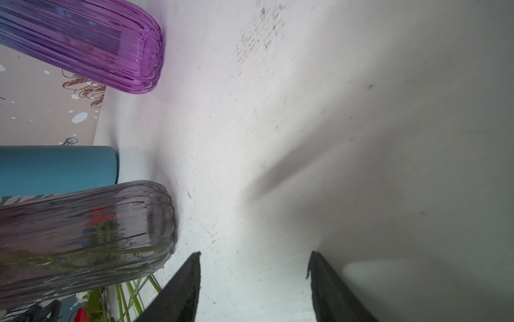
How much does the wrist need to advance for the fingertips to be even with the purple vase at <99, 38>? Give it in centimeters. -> The purple vase at <99, 38> is 18.6 cm ahead.
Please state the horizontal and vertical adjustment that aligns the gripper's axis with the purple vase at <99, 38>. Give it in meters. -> It's 0.180 m left and 0.110 m up.
